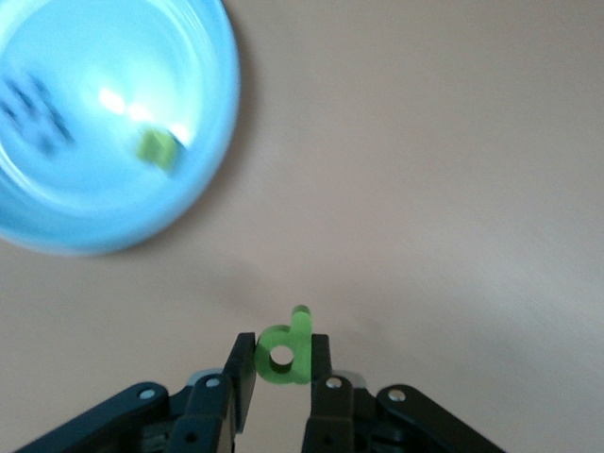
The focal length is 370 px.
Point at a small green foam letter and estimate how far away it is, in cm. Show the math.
Pixel: (296, 337)
Endpoints: (257, 344), (310, 344)
Span in pixels = 310 - 257 = 53 px
Physical span ≈ 2.2 cm
Distance = focal length × physical span / span in pixels = 370 × 2.2 / 53 = 15.4 cm
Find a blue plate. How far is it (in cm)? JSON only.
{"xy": [120, 89], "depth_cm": 22.9}
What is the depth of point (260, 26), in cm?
22.8
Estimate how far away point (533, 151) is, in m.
0.223
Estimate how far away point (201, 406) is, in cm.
10.2
